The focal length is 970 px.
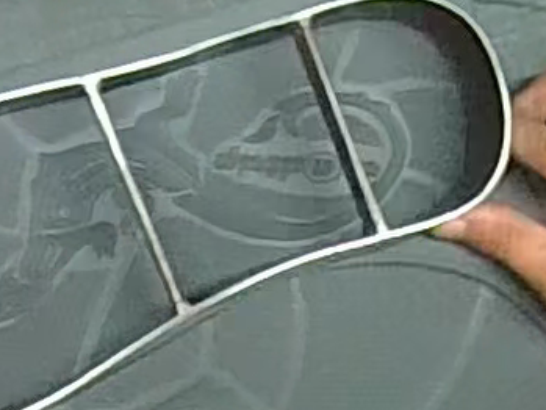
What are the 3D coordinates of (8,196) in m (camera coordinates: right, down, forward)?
(-0.107, -0.004, 0.382)

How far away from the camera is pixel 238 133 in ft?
1.31

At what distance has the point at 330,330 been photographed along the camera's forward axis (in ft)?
1.32

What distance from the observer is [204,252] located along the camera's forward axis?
39.1cm

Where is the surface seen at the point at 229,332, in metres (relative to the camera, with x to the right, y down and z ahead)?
(-0.018, 0.052, 0.394)

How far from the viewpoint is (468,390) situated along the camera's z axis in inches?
16.06

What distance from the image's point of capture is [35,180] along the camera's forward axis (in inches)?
15.12

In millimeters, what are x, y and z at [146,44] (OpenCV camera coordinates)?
(-53, -65, 398)

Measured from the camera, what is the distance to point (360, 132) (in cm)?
40.9

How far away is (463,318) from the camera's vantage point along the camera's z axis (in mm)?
410

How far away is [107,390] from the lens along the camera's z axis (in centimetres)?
38.4

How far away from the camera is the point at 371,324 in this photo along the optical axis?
0.41 meters
